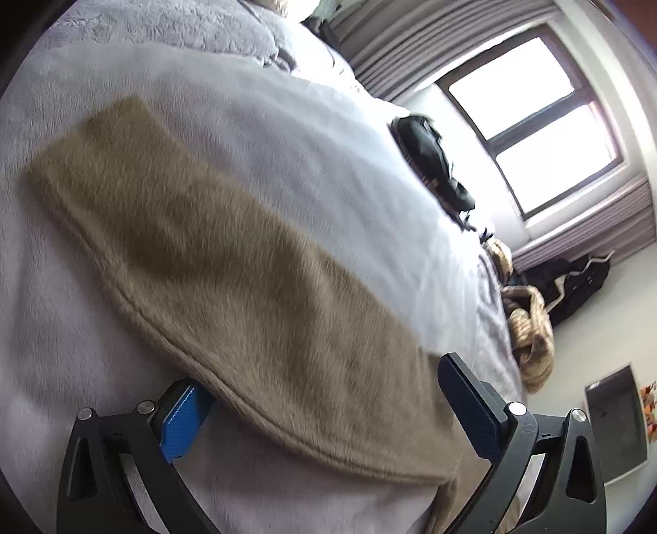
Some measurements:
Q: Looking at this photo, what's the depth of the sleeve @ (205, 246)? No need to be exact.
A: 11cm
Q: depth from camera for the spot at pixel (527, 263)
No need to be exact.
A: 154cm
Q: Estimate how far from the lens the spot at pixel (232, 420) is. No need to be exact.
A: 9cm
Q: What depth does the camera see the spot at pixel (249, 391) at? No need to be exact.
A: 9cm
Q: The spot at pixel (284, 193) — depth? No need to be exact.
A: 17cm
Q: What distance is the spot at pixel (338, 178) from the camera at? No need to be exact.
A: 22cm
Q: The spot at pixel (370, 125) vs the spot at pixel (384, 209): is the first one nearer the camera? (yes/no)
A: No
